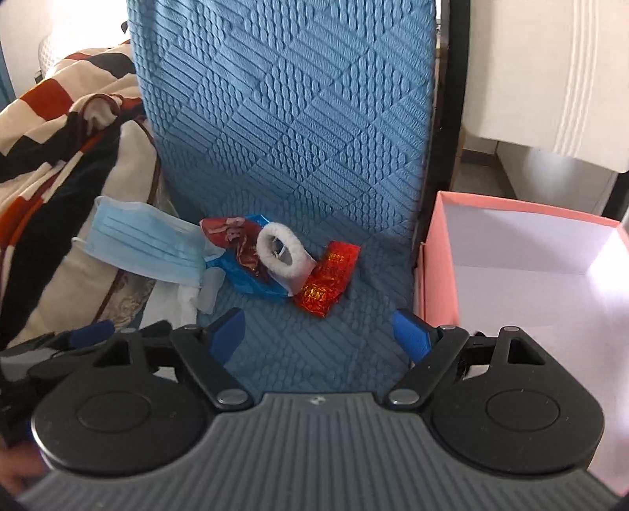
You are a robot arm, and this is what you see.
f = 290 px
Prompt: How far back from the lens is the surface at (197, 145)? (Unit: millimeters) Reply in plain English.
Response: 332 millimetres.

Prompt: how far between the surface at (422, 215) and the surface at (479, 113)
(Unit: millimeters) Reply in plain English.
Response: My estimate is 134 millimetres.

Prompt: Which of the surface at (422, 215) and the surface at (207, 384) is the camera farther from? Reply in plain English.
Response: The surface at (422, 215) is the more distant one.

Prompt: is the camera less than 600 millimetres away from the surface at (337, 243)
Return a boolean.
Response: True

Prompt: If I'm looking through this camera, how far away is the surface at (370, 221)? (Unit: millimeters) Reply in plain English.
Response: About 347 millimetres.

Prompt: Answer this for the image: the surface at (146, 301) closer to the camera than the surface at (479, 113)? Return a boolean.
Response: False

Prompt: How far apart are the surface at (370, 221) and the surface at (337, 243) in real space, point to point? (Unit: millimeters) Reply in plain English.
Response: I get 52 millimetres.

